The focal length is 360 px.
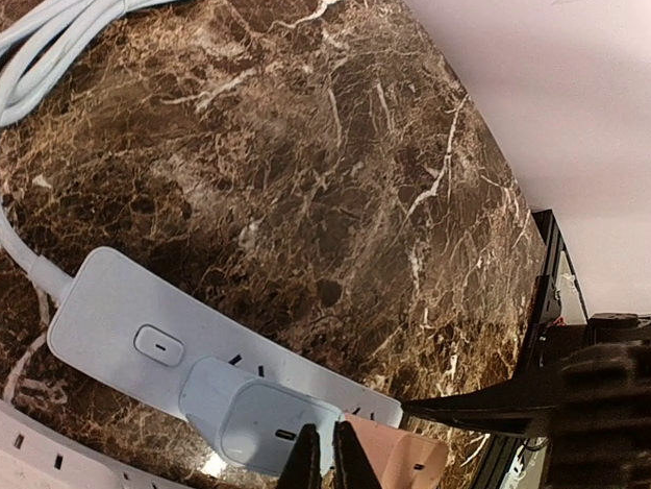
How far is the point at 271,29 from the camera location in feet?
0.651

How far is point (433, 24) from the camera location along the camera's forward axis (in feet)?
1.196

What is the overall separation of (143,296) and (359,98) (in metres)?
0.194

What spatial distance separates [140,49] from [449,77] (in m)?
0.296

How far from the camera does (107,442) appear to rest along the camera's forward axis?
11.5cm

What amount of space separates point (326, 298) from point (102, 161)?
13.4cm

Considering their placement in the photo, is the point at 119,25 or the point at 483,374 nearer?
the point at 119,25

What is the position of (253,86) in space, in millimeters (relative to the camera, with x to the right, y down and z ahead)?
(-40, -89, 186)

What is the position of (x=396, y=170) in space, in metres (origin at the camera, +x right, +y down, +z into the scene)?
(0.050, -0.052, 0.247)

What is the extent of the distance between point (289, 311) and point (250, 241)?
40 millimetres

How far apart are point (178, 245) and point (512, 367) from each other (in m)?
0.340

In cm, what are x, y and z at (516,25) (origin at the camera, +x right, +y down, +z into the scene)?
(22.0, -25.2, 31.8)

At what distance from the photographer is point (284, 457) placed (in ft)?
0.294

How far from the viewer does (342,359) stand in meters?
0.195

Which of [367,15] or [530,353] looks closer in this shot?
[367,15]

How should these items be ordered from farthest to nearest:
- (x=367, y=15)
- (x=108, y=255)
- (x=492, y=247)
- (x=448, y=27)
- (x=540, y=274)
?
(x=540, y=274) → (x=448, y=27) → (x=492, y=247) → (x=367, y=15) → (x=108, y=255)

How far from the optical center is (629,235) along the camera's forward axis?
0.412 m

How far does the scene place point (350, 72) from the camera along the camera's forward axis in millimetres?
236

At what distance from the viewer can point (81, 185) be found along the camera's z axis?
126 millimetres

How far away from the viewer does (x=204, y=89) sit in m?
0.167

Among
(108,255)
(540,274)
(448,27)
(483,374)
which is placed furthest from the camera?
(540,274)

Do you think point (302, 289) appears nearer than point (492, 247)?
Yes

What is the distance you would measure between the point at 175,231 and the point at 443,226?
0.201 meters
